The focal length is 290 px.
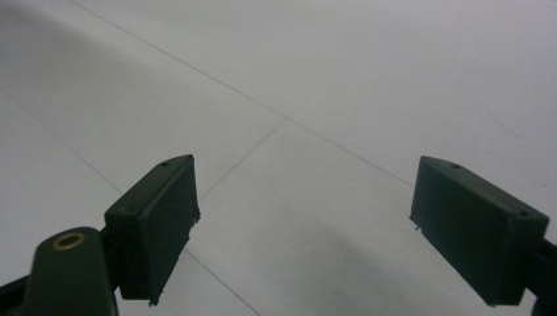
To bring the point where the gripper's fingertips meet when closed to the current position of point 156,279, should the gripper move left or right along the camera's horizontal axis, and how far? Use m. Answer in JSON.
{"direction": "left", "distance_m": 0.039}

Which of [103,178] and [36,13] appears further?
[36,13]

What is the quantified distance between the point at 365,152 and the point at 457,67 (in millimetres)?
121

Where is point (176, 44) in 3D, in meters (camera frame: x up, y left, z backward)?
(0.087, 0.078, -0.219)

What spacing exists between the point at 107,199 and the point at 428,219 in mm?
138

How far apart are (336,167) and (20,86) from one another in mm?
208

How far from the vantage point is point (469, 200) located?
63mm

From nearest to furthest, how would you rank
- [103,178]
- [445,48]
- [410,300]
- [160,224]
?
1. [160,224]
2. [410,300]
3. [103,178]
4. [445,48]

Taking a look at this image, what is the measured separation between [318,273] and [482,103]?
0.163 metres

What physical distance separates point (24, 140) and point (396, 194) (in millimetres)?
204

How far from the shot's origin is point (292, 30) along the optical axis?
0.236 metres

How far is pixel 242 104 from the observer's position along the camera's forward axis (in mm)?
180

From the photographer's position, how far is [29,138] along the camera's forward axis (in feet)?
0.520

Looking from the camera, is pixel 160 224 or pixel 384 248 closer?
pixel 160 224

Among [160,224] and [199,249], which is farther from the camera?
[199,249]

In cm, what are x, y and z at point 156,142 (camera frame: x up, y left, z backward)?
(0.8, 6.8, -15.9)

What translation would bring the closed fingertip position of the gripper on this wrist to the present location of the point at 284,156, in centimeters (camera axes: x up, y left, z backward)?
(0.7, 0.5, -4.4)

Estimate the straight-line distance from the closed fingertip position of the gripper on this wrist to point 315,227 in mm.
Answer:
33

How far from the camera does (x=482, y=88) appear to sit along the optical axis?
200mm

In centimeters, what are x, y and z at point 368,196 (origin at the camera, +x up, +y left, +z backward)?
(-2.0, -4.5, -14.3)

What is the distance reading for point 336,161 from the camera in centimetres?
15.6

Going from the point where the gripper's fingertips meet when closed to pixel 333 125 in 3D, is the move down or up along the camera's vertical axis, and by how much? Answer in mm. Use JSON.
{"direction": "up", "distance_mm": 26}

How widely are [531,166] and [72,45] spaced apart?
0.316 meters

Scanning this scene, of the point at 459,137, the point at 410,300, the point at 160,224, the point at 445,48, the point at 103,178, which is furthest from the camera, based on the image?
the point at 445,48

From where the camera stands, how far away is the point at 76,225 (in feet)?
0.423

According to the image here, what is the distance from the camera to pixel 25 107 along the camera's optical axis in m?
0.173

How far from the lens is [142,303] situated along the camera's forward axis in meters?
0.103
